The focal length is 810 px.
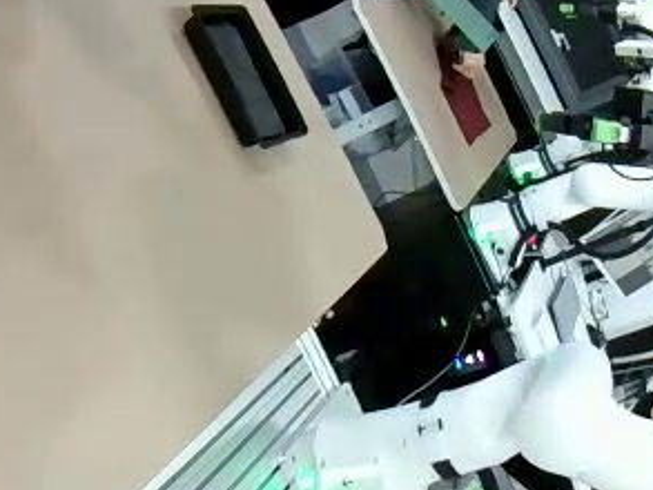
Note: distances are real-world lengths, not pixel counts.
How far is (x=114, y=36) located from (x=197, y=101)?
0.128 metres

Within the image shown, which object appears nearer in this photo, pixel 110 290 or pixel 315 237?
pixel 110 290

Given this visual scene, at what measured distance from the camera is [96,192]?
2.219 ft

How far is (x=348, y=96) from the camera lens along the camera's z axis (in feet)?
7.815

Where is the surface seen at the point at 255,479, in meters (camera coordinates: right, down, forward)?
(-0.084, 0.287, 0.958)

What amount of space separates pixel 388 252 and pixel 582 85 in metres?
2.973

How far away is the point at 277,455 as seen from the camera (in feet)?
3.333

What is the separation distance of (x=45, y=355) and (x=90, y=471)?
9.1 centimetres

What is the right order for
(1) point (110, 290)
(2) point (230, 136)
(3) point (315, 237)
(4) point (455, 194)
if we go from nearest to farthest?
(1) point (110, 290) < (2) point (230, 136) < (3) point (315, 237) < (4) point (455, 194)

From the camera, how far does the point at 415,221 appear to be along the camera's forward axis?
2.227 metres

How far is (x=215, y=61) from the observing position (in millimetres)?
914

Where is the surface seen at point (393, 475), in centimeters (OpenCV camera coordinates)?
(9.3, 30.1, 103.3)

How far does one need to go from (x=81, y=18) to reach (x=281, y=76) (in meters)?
0.331

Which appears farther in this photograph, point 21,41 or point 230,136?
point 230,136

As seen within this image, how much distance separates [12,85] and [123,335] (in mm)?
231

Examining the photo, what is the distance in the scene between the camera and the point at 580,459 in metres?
0.881

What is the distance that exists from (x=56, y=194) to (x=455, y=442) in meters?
0.606

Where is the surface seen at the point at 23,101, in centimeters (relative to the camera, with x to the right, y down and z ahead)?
(-25.1, -12.4, 63.8)

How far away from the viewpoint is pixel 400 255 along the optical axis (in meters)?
2.285

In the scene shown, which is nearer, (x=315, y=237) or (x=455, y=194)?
(x=315, y=237)

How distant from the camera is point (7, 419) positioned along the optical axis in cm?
50.8

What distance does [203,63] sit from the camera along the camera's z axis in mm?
917

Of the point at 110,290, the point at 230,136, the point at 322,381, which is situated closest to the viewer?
the point at 110,290
